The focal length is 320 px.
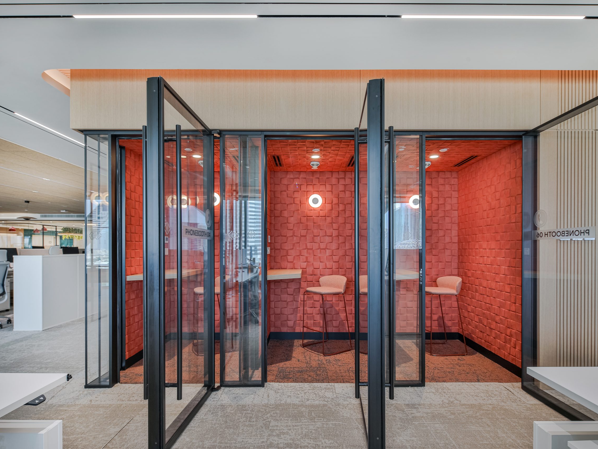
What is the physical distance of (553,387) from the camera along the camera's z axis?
4.62 feet

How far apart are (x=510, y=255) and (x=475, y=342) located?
151cm

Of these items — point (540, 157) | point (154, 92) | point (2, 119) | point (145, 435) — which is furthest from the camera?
point (2, 119)

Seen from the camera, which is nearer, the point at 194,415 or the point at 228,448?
the point at 228,448

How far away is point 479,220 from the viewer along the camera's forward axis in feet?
15.0

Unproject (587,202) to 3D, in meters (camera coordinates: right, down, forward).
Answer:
(2.40, -0.19, 2.62)

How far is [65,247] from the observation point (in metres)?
10.8

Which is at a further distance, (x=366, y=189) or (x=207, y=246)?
(x=207, y=246)

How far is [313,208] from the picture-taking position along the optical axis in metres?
5.38

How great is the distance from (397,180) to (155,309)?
245cm

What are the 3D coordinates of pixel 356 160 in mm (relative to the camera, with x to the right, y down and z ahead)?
(544, -597, 3003)

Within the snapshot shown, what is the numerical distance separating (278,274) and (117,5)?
9.86 ft

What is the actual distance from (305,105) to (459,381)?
3424mm

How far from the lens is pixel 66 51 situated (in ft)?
9.29

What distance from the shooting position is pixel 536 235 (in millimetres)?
3169

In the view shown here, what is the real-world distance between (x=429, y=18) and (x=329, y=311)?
4.14 m

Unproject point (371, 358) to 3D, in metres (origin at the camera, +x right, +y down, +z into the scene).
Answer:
(0.46, 0.85, 2.04)

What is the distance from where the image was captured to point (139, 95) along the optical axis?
3485mm

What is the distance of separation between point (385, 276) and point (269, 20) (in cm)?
209

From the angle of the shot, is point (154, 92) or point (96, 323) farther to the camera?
point (96, 323)

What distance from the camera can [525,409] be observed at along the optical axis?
2.85 metres

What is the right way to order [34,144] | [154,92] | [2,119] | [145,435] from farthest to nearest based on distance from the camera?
[34,144]
[2,119]
[145,435]
[154,92]

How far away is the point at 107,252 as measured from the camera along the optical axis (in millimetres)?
3578
